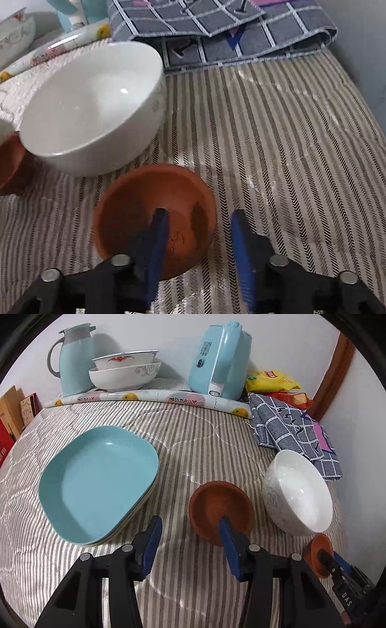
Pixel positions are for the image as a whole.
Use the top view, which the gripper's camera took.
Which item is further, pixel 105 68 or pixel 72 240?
pixel 105 68

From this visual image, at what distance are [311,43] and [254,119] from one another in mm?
125

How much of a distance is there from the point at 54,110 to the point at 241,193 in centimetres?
17.0

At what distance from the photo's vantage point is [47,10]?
0.413m

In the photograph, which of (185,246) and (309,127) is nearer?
(185,246)

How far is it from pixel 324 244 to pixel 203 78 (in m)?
0.184

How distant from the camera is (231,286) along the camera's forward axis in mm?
123

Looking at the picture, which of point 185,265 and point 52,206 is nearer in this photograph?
point 185,265

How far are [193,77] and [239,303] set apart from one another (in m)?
0.203

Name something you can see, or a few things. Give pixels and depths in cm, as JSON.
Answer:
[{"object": "folded checked cloth", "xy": [226, 18], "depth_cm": 23.5}, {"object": "white bowl", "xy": [92, 113], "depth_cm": 20.2}]

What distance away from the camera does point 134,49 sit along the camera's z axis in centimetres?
18.0

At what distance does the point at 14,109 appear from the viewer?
0.277m

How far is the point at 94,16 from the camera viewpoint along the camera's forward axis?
1.065 feet

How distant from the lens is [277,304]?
6.0cm

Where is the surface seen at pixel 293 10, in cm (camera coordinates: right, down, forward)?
(11.3, -16.7, 21.3)

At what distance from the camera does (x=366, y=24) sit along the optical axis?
257mm

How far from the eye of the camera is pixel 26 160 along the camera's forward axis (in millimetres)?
175

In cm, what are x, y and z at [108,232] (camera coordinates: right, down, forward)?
(-5.0, 4.5, 12.8)
